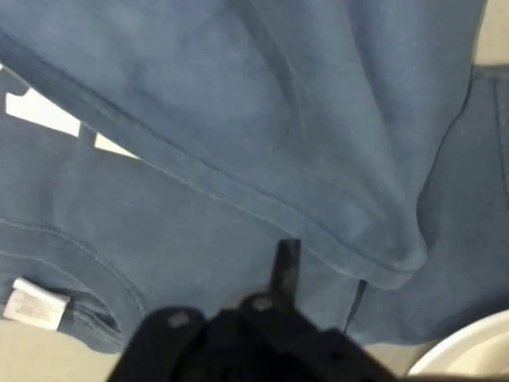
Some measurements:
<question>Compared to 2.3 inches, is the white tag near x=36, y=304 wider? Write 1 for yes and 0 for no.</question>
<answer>0</answer>
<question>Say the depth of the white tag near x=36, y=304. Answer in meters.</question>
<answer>0.336</answer>
